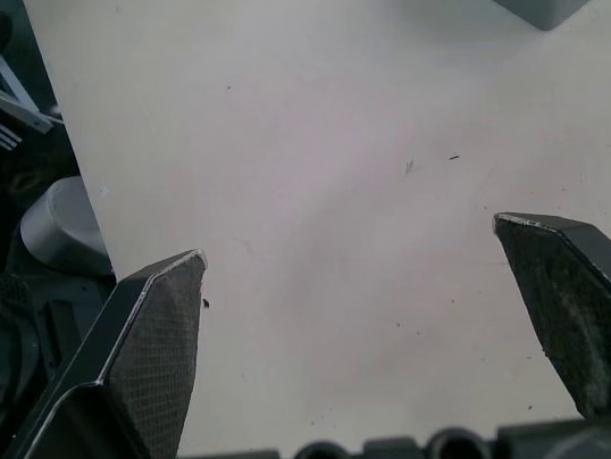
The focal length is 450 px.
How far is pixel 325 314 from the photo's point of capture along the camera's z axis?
0.160 metres

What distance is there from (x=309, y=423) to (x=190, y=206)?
105 mm

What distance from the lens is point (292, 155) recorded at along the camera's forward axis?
0.192 metres

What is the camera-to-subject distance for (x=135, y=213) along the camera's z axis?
0.684 feet

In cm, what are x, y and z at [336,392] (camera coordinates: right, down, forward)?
(1.1, 5.4, 14.8)

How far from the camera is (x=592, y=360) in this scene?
69 mm

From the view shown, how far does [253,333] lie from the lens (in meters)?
0.165

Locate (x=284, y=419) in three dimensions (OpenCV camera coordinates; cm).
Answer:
(-0.7, 6.4, 14.9)

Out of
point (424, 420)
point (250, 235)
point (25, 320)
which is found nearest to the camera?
point (424, 420)

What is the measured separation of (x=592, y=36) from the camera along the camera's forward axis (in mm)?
171

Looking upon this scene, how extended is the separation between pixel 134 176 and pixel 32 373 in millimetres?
133

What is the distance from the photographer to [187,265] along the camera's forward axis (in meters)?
0.096

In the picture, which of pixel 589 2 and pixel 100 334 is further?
pixel 589 2

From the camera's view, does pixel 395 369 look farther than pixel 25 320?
No

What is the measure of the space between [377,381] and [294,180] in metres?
0.087

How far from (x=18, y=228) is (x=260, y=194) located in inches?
9.61

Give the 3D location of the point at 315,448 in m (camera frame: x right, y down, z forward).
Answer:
(0.001, 0.031, 0.062)

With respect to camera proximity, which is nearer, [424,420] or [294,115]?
[424,420]

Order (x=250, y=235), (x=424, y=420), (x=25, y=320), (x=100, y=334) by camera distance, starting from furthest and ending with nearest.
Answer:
(x=25, y=320), (x=250, y=235), (x=424, y=420), (x=100, y=334)

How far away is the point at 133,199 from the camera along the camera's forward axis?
0.212m

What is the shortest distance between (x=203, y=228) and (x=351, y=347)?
0.082 m

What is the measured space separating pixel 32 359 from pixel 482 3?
300mm

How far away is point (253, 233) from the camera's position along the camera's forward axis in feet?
0.599
